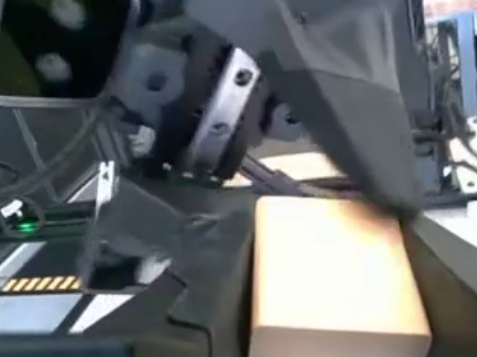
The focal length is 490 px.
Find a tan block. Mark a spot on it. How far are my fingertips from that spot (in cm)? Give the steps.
Where the fingertips would meet: at (312, 234), depth: about 10.9 cm
Tan block: at (334, 312), depth: about 7.8 cm
Forward = object depth - fingertip depth = 7.8 - 10.9 = -3.1 cm
Right of the fingertips: about 0.1 cm
Down from the fingertips: about 0.7 cm
Total distance = sqrt(forward^2 + right^2 + down^2) = sqrt((-3.1)^2 + 0.1^2 + 0.7^2) = 3.2 cm
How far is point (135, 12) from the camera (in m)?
0.15
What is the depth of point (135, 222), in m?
0.15
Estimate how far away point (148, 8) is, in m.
0.15
